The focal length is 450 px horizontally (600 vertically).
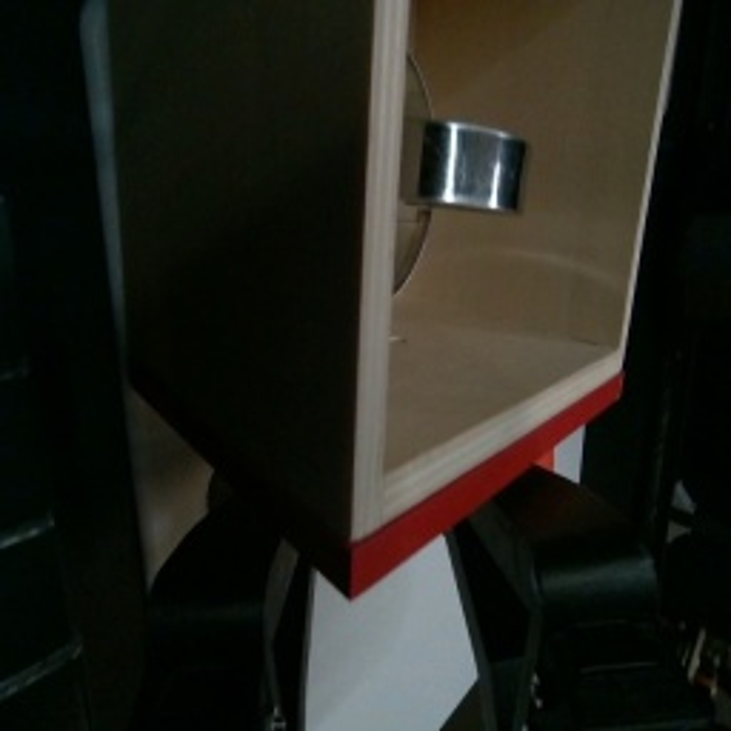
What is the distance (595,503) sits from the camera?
81 millimetres

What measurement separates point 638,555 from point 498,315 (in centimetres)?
6.4

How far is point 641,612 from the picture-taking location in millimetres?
71

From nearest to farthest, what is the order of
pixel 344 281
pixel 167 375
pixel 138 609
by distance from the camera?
pixel 344 281, pixel 167 375, pixel 138 609

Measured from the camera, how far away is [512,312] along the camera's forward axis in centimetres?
12.4

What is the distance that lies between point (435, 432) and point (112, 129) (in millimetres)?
84

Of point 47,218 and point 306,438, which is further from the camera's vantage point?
point 47,218

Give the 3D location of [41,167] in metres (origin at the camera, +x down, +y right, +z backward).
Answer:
(-0.031, -0.067, -0.091)

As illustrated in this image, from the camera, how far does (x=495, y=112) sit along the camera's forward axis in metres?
0.123

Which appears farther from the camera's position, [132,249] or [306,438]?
[132,249]

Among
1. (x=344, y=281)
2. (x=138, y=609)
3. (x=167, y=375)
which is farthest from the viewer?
(x=138, y=609)

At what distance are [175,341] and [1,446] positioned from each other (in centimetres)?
4.3

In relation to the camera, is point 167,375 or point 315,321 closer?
point 315,321

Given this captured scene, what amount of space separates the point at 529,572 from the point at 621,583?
14mm

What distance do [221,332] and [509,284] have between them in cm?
8.1

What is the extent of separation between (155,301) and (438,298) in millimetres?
81

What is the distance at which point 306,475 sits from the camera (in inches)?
2.55

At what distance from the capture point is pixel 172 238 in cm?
8.4

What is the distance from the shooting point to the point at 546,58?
11.3cm

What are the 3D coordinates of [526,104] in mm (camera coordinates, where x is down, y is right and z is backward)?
(-52, 43, -118)

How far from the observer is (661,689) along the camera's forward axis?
0.064 metres

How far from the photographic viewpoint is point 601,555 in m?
0.072

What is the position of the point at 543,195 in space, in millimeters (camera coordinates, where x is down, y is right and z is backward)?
(-33, 47, -116)
